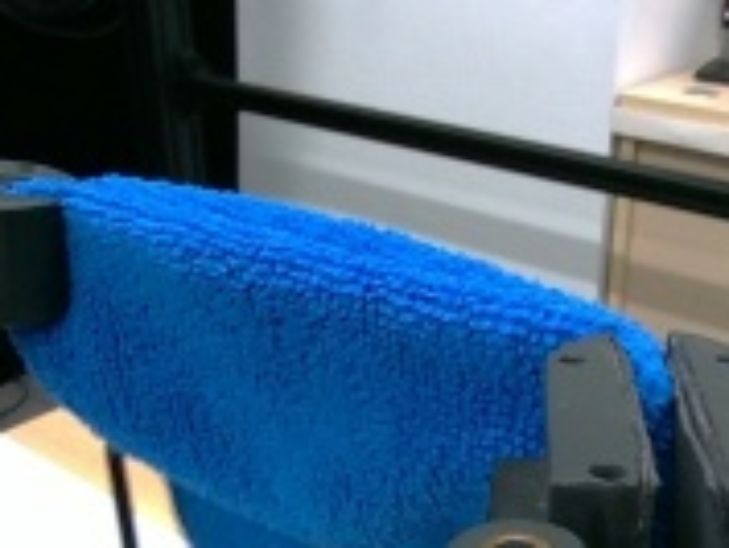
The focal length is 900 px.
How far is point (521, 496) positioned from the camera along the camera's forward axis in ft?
0.274

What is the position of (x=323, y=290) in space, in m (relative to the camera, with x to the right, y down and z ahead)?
(-0.005, 0.002, 0.129)

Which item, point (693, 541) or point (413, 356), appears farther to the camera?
point (413, 356)

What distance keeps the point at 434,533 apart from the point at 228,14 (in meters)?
1.655

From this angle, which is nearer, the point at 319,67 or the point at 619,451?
the point at 619,451

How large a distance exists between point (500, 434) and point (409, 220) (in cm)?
164.8

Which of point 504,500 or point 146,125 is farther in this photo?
point 146,125

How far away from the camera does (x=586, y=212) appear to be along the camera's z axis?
58.43 inches

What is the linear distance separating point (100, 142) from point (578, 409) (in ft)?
5.711

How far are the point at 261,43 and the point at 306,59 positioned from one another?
121 mm

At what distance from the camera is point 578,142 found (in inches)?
56.51

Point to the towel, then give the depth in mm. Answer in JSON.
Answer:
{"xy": [290, 368], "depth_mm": 141}

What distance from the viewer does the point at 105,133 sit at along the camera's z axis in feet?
5.717

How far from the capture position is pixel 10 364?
6.514 ft

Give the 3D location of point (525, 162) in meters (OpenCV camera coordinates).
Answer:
(0.211, -0.146, 1.173)

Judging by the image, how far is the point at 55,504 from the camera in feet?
2.151

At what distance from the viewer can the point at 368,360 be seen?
4.95 inches

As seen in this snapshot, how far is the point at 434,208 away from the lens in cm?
170.4
